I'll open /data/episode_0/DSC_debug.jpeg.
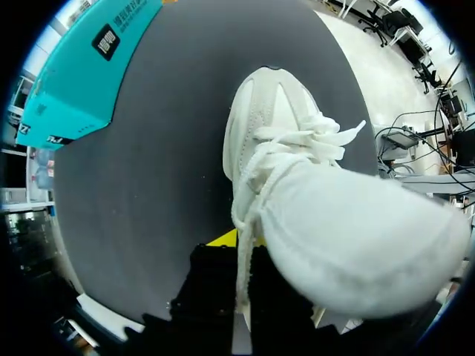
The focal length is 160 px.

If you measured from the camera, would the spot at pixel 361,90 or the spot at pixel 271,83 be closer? the spot at pixel 271,83
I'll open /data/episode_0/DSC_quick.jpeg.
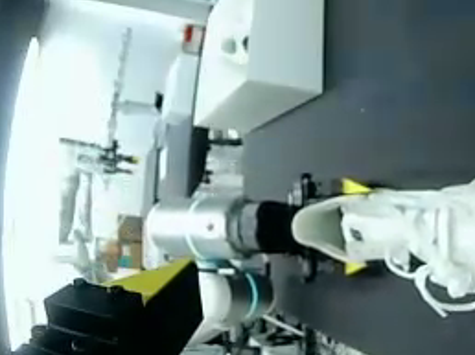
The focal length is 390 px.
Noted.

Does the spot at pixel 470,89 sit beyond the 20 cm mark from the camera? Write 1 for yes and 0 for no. 1
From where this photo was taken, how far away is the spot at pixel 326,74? 63.6 cm
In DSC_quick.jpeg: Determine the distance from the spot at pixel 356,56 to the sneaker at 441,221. 34.9 cm
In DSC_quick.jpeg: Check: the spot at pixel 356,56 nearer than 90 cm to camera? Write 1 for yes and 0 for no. 1
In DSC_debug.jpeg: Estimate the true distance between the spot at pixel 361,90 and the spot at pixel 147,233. 39.8 cm
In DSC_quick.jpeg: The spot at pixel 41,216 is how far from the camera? 443.2 cm
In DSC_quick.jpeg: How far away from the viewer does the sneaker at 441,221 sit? 28.5 cm
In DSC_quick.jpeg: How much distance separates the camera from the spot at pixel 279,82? 61.6 cm
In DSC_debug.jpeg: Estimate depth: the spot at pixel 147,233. 16.5 cm
